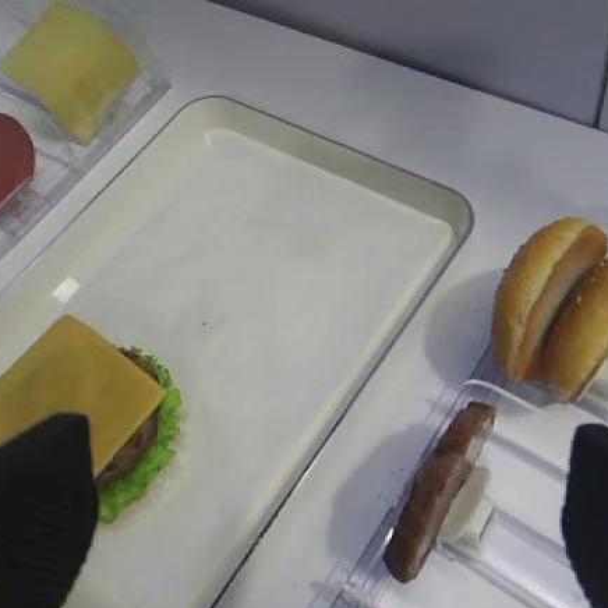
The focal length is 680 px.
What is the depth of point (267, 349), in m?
0.442
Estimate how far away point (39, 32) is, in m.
0.533
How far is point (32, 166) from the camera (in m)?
0.529
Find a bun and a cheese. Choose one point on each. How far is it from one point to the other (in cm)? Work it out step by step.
Bun: pixel (564, 250), depth ≈ 33.4 cm
Cheese: pixel (74, 373), depth ≈ 39.7 cm
Difference across the image ≈ 27.2 cm
Depth difference = 39.7 - 33.4 = 6.3 cm
Distance = sqrt(difference across the image^2 + depth difference^2) = sqrt(27.2^2 + 6.3^2) = 27.9 cm
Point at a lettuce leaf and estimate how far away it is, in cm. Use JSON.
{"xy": [133, 484], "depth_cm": 38.7}
